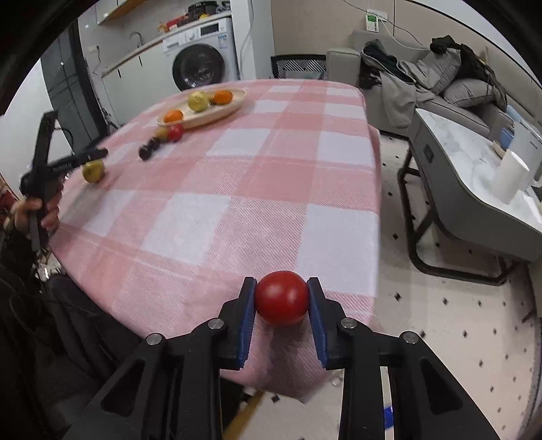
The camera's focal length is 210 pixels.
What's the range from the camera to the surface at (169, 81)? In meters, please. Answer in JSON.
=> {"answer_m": 1.255}
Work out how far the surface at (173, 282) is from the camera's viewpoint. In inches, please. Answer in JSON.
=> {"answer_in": 5.6}
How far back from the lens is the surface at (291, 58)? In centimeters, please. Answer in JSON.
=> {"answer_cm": 136.1}
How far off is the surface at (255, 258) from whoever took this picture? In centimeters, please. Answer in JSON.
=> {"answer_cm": 15.2}
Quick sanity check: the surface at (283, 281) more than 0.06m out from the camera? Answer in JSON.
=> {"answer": true}
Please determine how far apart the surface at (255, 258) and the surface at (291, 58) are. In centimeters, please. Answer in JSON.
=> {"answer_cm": 200.6}
